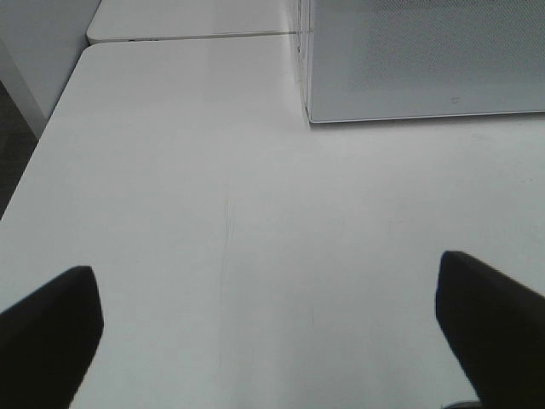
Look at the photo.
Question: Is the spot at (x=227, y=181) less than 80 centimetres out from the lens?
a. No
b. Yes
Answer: b. Yes

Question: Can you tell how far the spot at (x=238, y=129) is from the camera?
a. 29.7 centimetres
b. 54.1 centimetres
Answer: b. 54.1 centimetres

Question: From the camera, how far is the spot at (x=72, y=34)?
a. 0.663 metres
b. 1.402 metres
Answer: a. 0.663 metres

